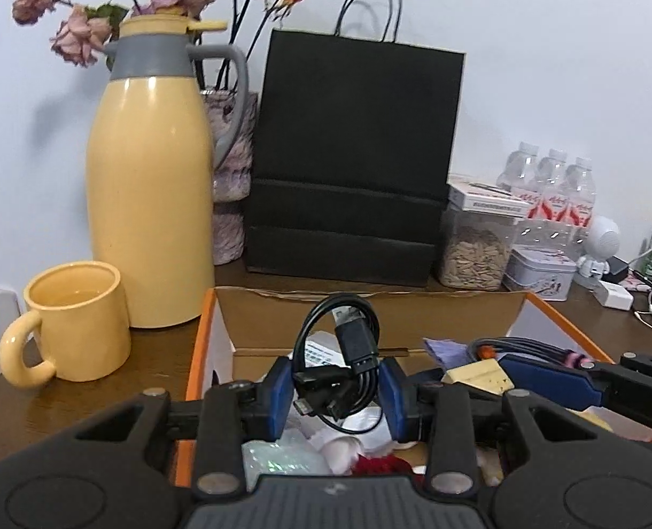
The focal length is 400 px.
Operator: Need to know if the black paper bag near column 351, row 160 is further from the camera than the yellow mug near column 74, row 319. Return a boolean.
Robot: True
Operator: How far from the small tin near column 538, row 273 is the black paper bag near column 351, row 160, in centimetres?
Robot: Around 31.6 centimeters
Operator: Quick check: how far is the wooden counter near column 68, row 406 from the open orange-edged cardboard box near column 442, row 313, in centimetres?
Robot: Around 35.5 centimeters
Operator: Find the real distance, not the image one, between the yellow mug near column 74, row 319 and point column 126, row 365. Give it in centimetres.
Robot: Around 7.5 centimeters
Operator: Find the depth of the wooden counter near column 68, row 406. Give it in centimetres.
Robot: Around 26.1 centimeters
Operator: Quick one: how much further out is point column 385, row 111 than the tall yellow thermos jug near column 149, row 188, in centimetres?
Robot: Around 13.4 centimeters
Operator: From the camera's point of view, is point column 317, row 199 more than 85 centimeters away? Return a boolean.
Robot: False
Operator: Estimate the distance between the camera and the small tin near column 538, row 273. Give it in centimetres.
Robot: Around 52.5 centimeters
